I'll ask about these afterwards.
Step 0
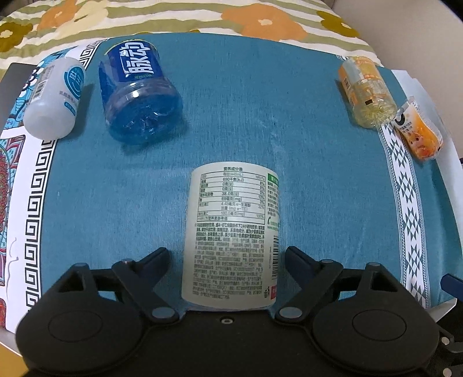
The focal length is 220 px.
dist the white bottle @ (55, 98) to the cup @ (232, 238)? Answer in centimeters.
19.6
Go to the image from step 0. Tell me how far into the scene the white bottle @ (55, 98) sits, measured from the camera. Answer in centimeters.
13.3
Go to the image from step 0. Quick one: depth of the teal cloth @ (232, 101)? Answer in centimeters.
20.8
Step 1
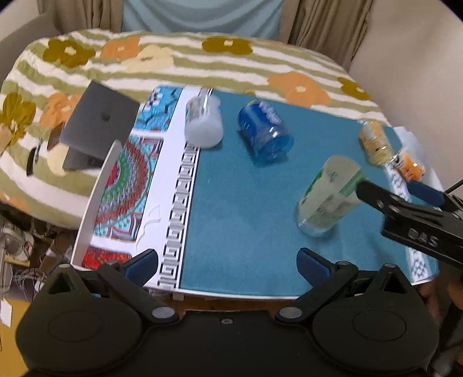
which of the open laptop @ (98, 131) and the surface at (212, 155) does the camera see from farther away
open laptop @ (98, 131)
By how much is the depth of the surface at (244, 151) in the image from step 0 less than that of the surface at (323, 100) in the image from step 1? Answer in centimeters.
59.1
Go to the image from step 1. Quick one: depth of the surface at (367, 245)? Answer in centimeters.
29.5
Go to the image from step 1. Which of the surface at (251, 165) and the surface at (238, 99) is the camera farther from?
surface at (238, 99)
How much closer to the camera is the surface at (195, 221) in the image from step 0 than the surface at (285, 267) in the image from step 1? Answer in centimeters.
14.7
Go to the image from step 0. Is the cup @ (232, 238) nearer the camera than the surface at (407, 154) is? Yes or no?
Yes
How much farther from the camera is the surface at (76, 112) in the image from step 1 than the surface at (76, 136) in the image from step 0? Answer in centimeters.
28.3
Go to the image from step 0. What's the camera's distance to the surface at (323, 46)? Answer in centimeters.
51.4
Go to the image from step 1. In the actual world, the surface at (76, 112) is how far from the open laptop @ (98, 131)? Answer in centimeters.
9.4
